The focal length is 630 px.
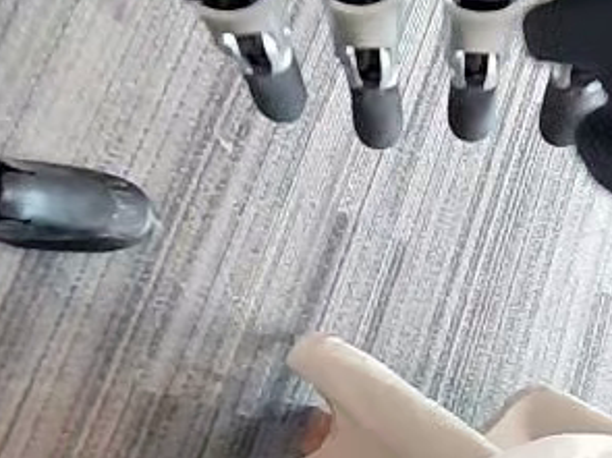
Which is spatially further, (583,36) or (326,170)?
(326,170)

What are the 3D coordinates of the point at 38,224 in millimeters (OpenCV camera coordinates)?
(-174, -3, 474)

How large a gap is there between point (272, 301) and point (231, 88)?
19.7 cm

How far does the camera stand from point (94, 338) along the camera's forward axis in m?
0.56

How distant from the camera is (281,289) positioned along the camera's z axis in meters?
0.60

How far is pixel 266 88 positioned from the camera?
0.17 metres

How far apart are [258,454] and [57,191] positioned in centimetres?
28.0

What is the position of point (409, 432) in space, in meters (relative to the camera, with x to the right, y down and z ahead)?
(0.069, 0.134, 0.411)

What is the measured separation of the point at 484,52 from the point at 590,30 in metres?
0.10

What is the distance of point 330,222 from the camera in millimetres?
612

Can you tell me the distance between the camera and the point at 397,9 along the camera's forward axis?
14.6 centimetres

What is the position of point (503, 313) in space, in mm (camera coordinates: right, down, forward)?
(215, 95, 662)

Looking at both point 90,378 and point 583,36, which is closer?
point 583,36

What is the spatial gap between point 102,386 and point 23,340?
67 mm

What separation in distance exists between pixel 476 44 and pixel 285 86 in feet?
0.17

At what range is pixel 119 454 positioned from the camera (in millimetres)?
556

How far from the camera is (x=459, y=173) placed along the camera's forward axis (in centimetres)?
65.5

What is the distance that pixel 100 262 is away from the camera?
0.56m

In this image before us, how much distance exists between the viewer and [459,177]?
2.149 feet

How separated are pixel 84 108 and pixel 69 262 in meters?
0.12

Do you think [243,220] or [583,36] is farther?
[243,220]
